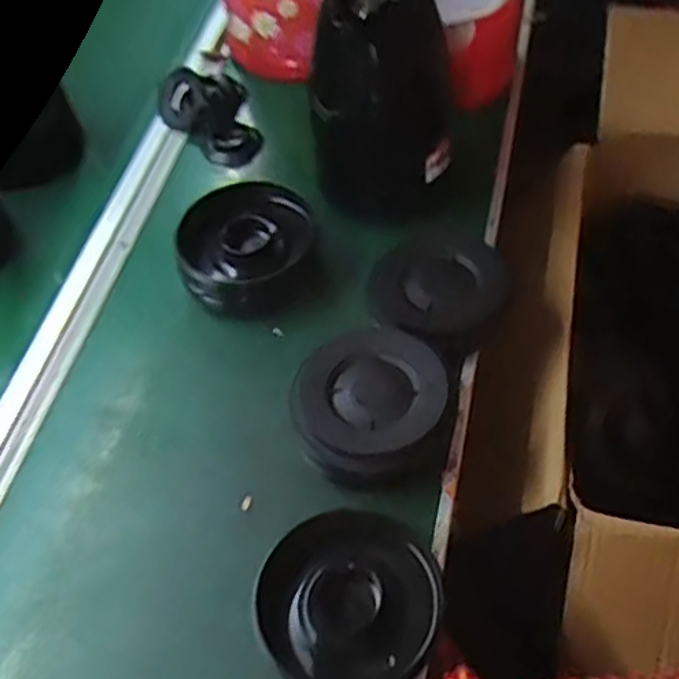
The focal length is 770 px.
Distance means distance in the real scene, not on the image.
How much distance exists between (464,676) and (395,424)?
0.579ft

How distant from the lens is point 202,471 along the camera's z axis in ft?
1.936

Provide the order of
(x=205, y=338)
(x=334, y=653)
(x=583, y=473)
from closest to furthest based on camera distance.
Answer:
(x=334, y=653) < (x=205, y=338) < (x=583, y=473)

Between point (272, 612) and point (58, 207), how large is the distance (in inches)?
20.71

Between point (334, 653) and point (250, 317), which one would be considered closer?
point (334, 653)

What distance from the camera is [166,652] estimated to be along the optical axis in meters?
0.507

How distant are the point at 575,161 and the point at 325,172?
25.6cm

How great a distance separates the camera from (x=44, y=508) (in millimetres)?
581

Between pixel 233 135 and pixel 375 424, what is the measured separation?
0.415 meters

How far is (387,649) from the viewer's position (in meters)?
0.489

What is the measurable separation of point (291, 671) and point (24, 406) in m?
0.317

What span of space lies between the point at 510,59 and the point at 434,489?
1.770ft

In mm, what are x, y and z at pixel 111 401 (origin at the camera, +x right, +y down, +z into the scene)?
(-186, 51, 635)

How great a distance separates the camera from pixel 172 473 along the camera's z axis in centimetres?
59.3

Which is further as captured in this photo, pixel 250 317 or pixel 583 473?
pixel 583 473

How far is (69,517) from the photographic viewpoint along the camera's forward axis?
574 mm

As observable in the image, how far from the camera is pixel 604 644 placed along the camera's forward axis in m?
0.575

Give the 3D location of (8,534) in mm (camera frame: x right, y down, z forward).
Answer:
(-244, 144, 569)

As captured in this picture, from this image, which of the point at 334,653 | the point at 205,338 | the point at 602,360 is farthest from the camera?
the point at 602,360

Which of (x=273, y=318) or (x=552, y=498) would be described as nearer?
(x=552, y=498)

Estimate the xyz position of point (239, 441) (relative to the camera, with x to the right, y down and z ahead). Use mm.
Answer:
(-78, 80, 603)

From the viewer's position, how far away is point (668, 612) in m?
0.564

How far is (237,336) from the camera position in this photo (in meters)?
0.655
